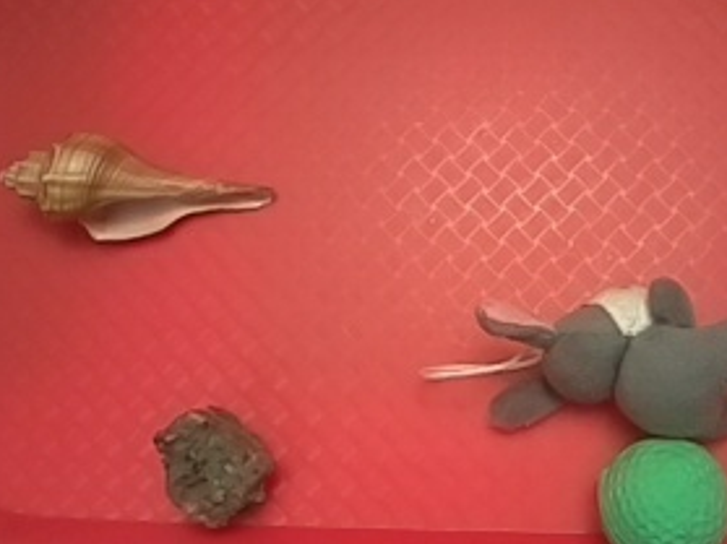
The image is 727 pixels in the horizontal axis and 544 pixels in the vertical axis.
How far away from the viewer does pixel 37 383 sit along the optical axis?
0.310m

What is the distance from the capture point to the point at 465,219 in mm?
298

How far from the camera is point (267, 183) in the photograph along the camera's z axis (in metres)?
0.310

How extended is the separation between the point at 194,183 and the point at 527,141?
11.6cm

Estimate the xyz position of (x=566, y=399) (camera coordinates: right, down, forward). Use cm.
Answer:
(6.3, 4.0, 26.3)

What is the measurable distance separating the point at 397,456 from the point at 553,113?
13.1 cm

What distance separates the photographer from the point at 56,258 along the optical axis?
31.7 centimetres

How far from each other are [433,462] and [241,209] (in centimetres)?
11.0

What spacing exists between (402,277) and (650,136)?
0.325ft

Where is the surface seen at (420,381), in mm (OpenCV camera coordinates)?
(19, 37, 290)

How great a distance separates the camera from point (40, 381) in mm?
310

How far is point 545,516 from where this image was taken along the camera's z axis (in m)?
0.276

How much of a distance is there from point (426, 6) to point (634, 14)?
0.074 meters

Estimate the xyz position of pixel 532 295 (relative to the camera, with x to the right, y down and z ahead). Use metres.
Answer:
(0.057, 0.008, 0.290)

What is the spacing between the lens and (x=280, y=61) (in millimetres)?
317

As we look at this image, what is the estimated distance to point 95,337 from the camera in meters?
0.309

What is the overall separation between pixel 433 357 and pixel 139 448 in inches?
4.17

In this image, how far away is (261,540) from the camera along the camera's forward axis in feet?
0.927
